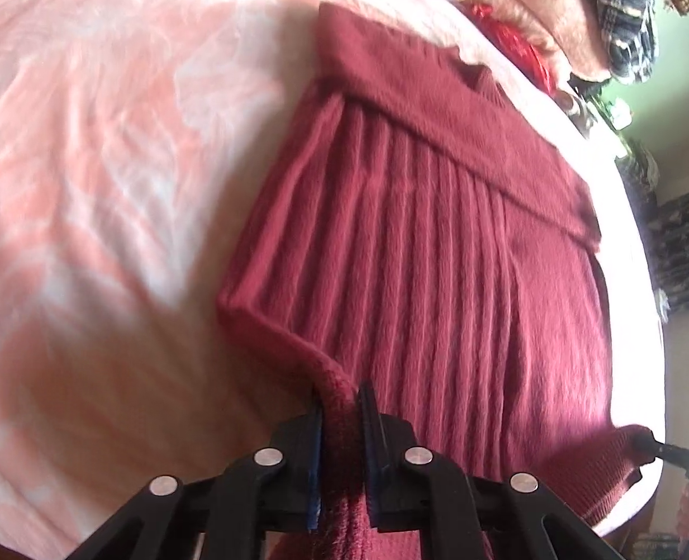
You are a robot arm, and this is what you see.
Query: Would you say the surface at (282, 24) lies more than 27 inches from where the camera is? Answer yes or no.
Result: no
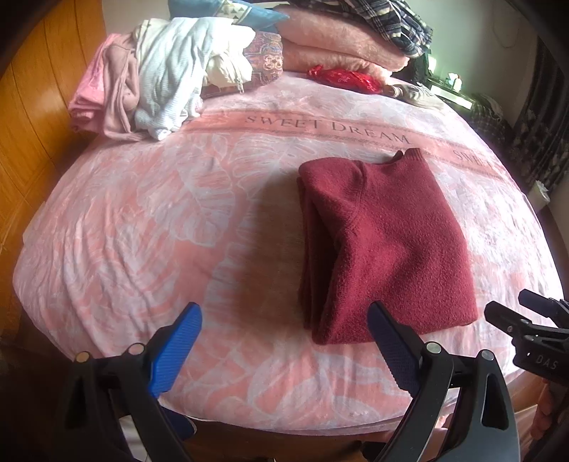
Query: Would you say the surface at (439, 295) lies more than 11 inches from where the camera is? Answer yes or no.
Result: no
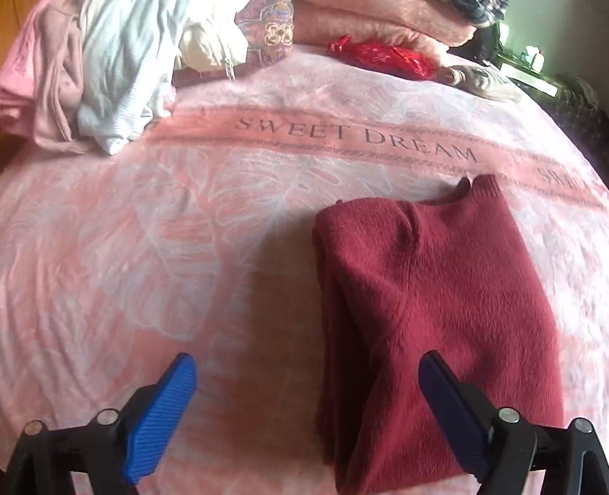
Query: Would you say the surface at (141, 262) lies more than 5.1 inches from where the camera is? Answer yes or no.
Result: yes
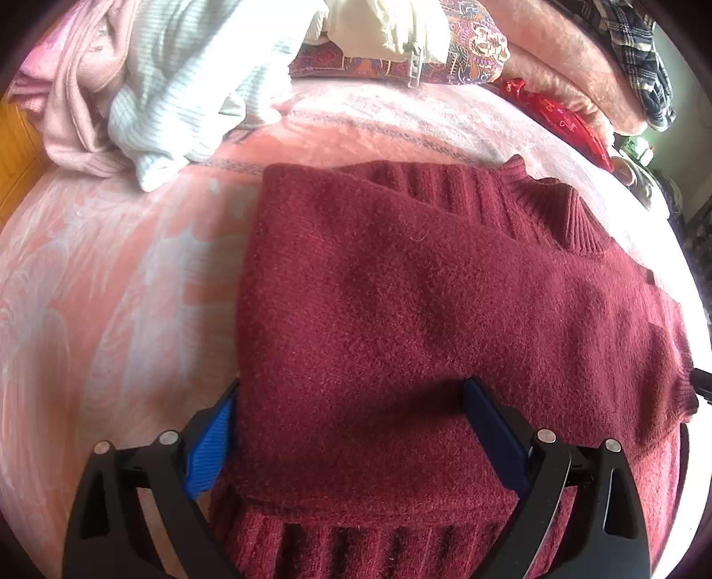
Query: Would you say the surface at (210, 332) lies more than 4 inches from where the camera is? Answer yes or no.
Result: yes
